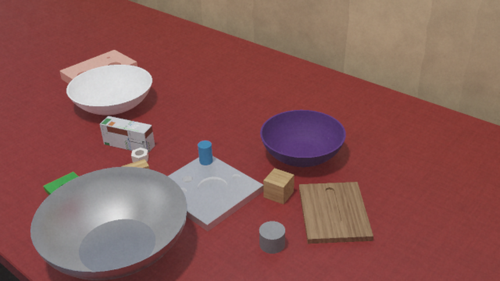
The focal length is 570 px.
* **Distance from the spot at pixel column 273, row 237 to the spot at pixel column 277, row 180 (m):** 0.11
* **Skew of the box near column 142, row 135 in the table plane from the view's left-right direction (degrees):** 22
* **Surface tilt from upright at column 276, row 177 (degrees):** 90
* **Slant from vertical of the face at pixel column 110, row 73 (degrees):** 31
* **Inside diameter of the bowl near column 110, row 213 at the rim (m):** 0.20
